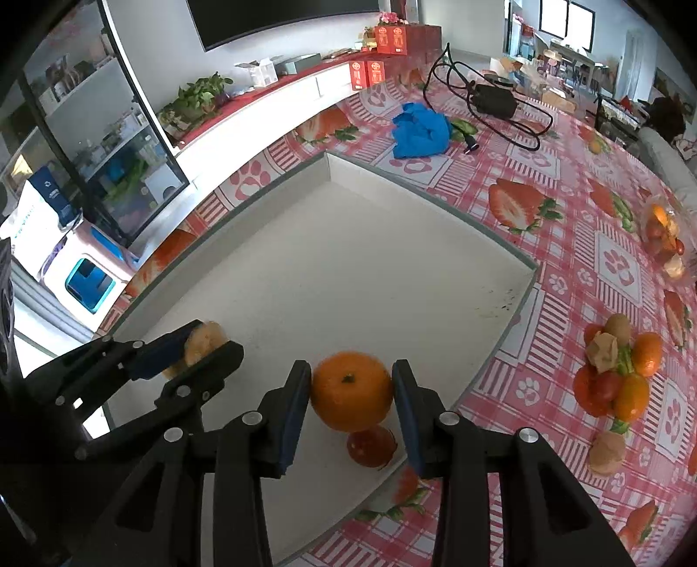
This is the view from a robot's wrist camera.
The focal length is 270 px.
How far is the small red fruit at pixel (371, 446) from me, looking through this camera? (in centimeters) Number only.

12.2

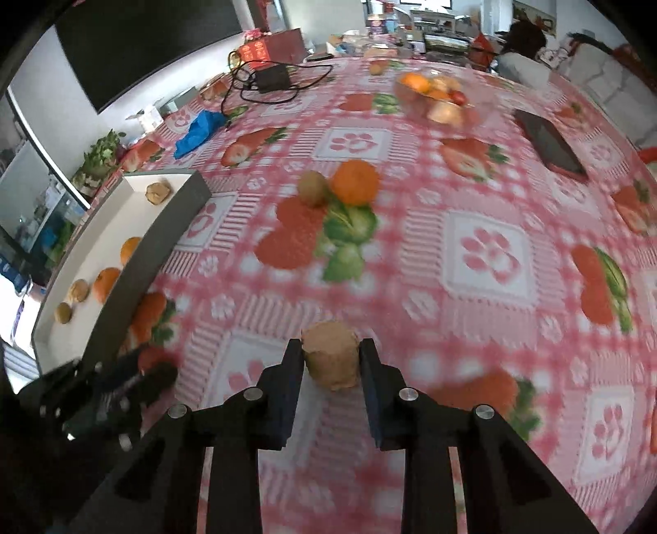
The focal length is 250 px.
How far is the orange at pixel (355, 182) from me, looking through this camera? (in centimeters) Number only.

16.5

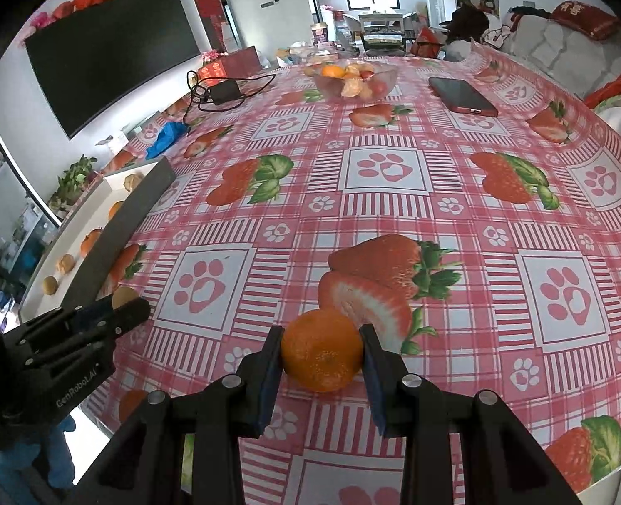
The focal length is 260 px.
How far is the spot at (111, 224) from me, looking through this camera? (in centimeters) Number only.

21.1

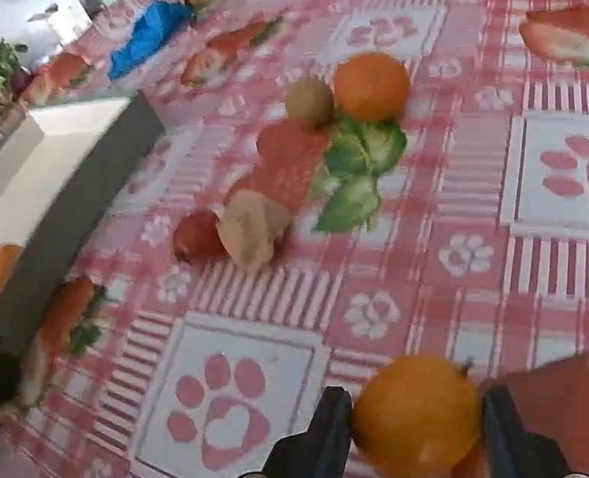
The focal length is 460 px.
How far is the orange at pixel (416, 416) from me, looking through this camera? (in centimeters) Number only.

9.8

